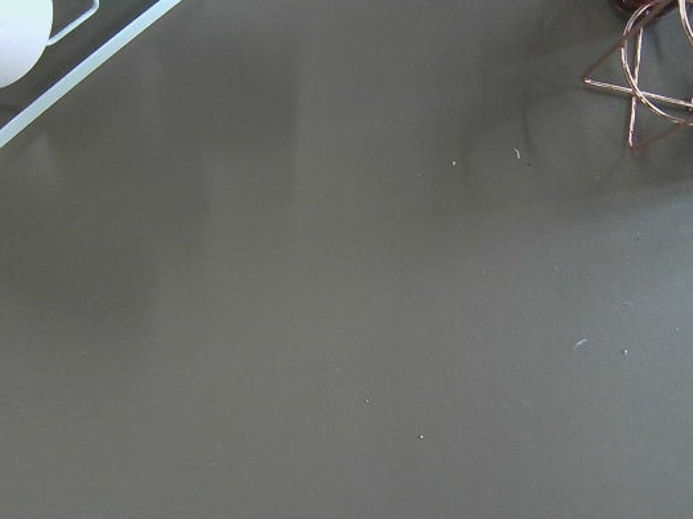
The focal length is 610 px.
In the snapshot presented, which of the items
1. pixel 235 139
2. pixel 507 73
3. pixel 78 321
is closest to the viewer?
pixel 78 321

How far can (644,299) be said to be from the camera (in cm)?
42.3

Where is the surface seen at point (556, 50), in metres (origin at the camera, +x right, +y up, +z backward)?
(0.151, 0.150, -0.439)

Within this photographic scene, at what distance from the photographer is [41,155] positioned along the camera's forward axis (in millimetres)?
390

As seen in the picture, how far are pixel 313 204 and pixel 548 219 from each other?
0.163 m

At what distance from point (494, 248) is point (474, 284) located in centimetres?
2.8

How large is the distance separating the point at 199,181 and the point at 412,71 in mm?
163

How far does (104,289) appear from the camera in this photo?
384 mm

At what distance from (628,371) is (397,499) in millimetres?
180

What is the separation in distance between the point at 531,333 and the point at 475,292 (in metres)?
0.047

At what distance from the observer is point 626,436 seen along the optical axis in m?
0.409

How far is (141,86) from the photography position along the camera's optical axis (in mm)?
403

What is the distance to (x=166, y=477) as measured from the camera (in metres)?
0.374

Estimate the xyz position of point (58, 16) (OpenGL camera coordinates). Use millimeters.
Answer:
(-184, 156, -400)

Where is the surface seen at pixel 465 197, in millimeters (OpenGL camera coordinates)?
(81, 42, -418)

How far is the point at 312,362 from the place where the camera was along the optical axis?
15.44 inches

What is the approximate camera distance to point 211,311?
0.389 meters

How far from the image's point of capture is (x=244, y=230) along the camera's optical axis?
15.68 inches

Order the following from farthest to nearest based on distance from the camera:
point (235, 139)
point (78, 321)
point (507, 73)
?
point (507, 73) → point (235, 139) → point (78, 321)

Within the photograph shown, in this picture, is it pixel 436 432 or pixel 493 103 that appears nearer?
pixel 436 432

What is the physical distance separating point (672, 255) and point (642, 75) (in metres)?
0.133

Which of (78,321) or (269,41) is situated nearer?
(78,321)

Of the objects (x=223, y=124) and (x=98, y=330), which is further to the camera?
(x=223, y=124)
